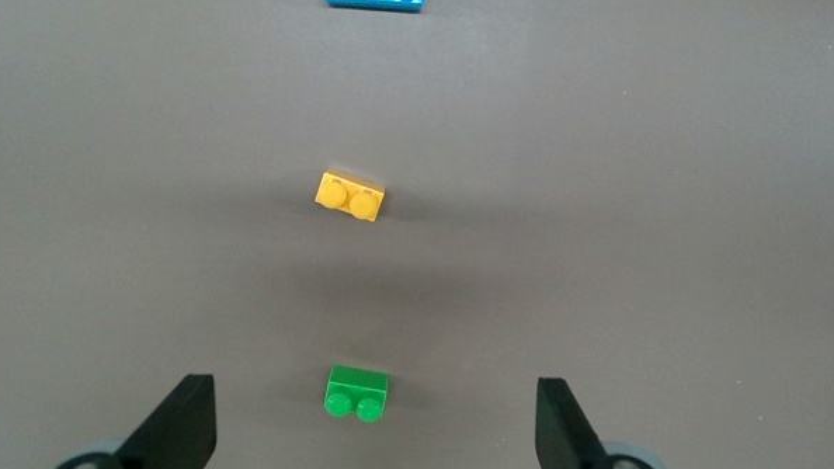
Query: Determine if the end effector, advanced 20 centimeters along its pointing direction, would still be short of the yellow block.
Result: Yes
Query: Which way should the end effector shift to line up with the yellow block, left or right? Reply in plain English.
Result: Left!
